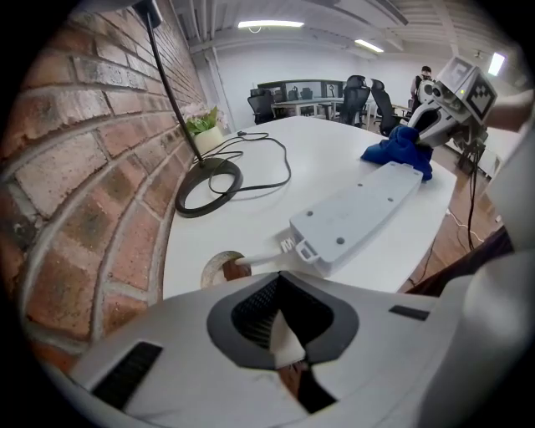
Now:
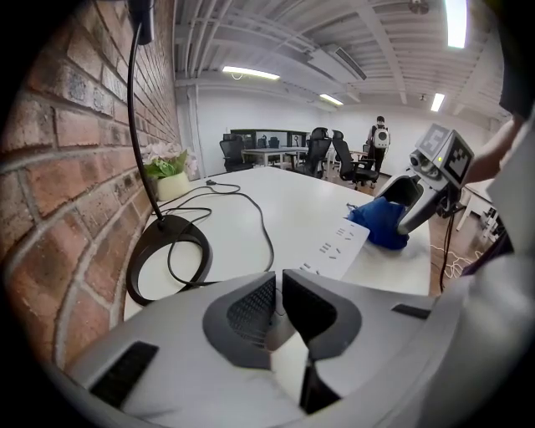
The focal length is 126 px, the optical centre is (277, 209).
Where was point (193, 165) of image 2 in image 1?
[224, 120]
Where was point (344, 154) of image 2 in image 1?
[385, 106]
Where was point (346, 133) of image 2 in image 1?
[388, 84]
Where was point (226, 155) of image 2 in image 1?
[256, 111]
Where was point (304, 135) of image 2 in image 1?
[340, 84]
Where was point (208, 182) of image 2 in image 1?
[239, 133]
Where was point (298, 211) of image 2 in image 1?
[319, 148]
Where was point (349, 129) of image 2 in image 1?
[391, 81]
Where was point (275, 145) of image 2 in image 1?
[308, 96]
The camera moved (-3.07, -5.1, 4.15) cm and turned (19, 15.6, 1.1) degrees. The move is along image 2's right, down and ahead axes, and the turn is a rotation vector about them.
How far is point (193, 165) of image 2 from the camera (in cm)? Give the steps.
Match in image 1: (224, 120)
Lens distortion: too large to triangulate
Depth ≈ 42.6 cm
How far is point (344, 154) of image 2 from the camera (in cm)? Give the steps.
Match in image 1: (385, 106)
Lens distortion: too large to triangulate
Depth ≈ 184.2 cm
